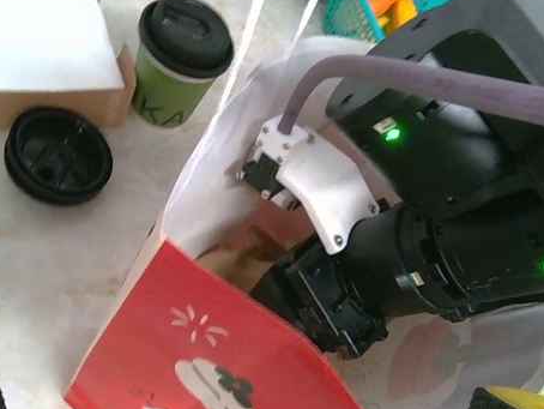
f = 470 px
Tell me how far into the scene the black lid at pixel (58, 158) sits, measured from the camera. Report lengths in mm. 416 mm
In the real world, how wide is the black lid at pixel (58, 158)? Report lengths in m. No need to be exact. 0.09 m
